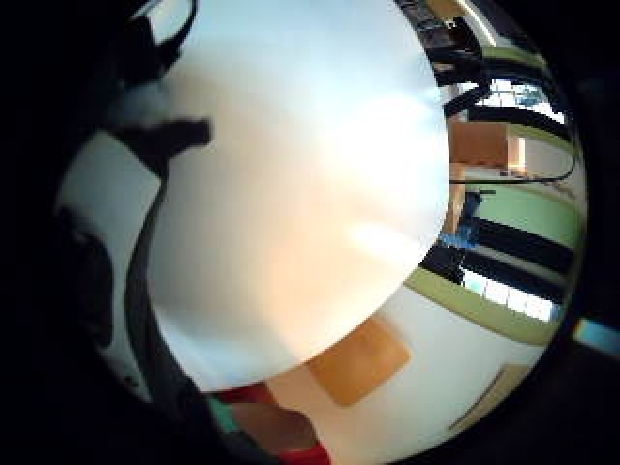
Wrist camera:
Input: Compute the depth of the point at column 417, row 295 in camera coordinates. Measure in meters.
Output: Somewhere near 0.757 meters.
